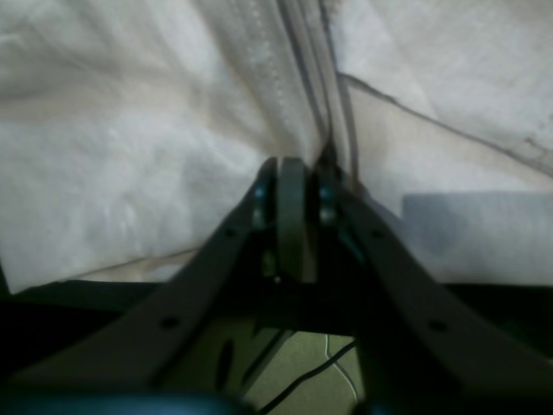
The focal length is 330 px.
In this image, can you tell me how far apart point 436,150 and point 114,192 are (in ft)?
0.437

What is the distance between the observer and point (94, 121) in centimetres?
14.7

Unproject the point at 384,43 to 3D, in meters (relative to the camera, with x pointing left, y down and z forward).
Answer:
(-0.031, -0.046, 0.090)

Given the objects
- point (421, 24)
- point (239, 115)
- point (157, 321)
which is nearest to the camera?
point (157, 321)

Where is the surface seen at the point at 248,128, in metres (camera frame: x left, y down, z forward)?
(0.010, -0.029, 0.120)

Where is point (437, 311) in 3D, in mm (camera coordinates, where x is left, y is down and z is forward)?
(-30, 19, 57)

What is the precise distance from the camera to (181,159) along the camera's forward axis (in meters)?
0.132

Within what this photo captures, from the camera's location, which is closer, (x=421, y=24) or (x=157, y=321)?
(x=157, y=321)

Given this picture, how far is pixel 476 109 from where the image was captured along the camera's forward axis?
84 mm

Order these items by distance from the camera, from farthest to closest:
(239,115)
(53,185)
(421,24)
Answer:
(53,185) > (239,115) > (421,24)

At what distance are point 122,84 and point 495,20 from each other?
5.15 inches

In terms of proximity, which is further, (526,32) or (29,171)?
(29,171)

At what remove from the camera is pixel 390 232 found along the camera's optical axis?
0.264ft

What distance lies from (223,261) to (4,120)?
6.15 inches

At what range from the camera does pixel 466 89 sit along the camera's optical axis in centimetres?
8.4

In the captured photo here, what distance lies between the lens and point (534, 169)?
0.085 meters

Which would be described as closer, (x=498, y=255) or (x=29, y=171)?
(x=498, y=255)

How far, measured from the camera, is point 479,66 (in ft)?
0.263

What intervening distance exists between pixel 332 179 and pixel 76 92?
119 millimetres

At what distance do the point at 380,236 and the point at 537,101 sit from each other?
0.053m

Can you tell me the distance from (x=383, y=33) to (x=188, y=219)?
0.319ft

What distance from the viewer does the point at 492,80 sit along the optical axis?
8.0 centimetres

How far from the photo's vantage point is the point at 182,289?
0.221ft
